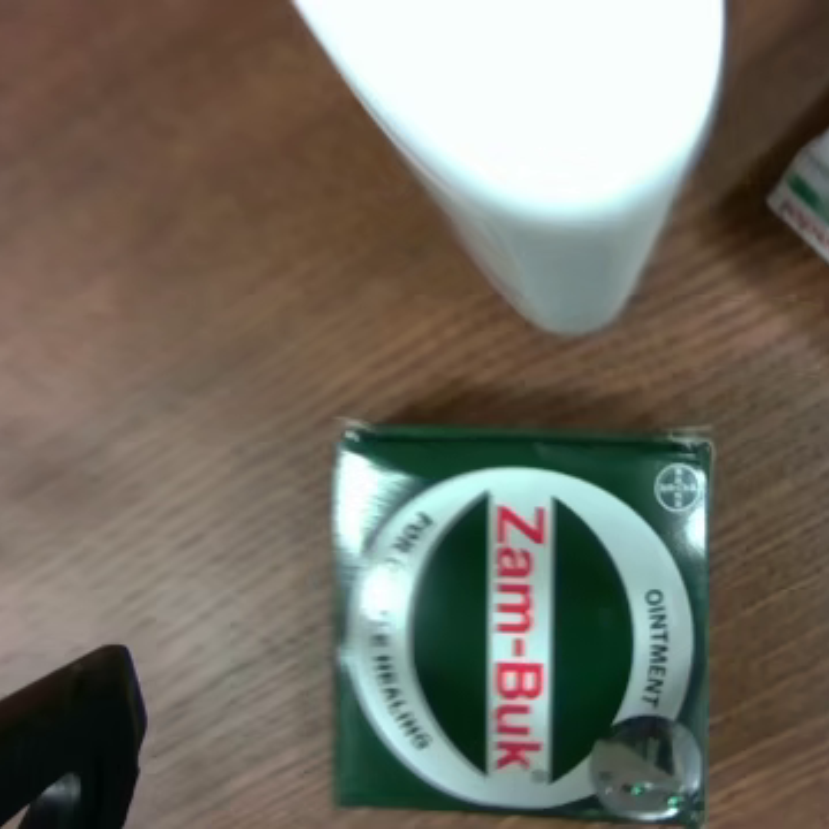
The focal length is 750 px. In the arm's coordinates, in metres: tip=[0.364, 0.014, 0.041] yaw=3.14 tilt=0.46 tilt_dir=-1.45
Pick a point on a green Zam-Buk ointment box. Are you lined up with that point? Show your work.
Green Zam-Buk ointment box: pixel (521, 565)
Where the gripper would land: (526, 636)
Offset right in the picture ~ -0.001 m
Offset up in the picture ~ 0.012 m
Picture right, in the arm's axes = (cos(yaw), sin(yaw)) = (cos(3.14), sin(3.14)) = (-1.000, 0.002)
Picture up, in the arm's axes = (-sin(yaw), cos(yaw)) = (-0.002, -1.000)
Move = offset right * picture right + offset up * picture up = -0.001 * (-1.000, 0.002) + 0.012 * (-0.002, -1.000) = (0.001, -0.012) m
Goal = tip + move = (0.364, 0.014) + (0.001, -0.012) = (0.365, 0.002) m
Distance to move = sqrt(0.001**2 + (-0.012)**2) = 0.012 m
Lined up (within 0.02 m)? 0.012 < 0.02, so yes
